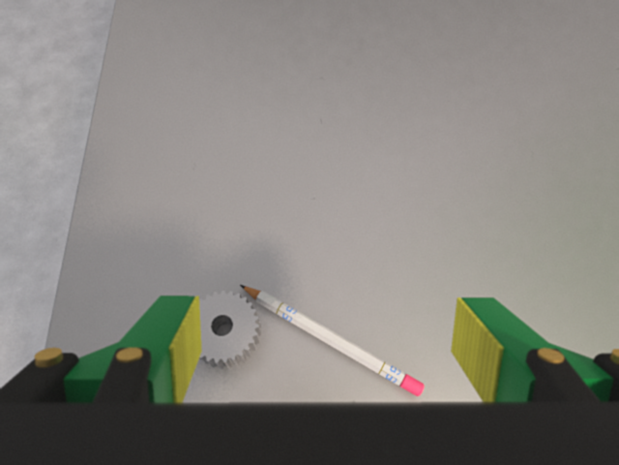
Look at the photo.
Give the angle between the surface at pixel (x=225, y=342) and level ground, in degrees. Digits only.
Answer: 0
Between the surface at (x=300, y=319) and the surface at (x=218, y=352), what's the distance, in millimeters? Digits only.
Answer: 49
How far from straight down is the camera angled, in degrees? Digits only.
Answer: 27
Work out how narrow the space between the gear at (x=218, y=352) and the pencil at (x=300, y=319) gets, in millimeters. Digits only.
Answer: 4
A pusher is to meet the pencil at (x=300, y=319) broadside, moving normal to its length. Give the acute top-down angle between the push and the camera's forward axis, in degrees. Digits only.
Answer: 30
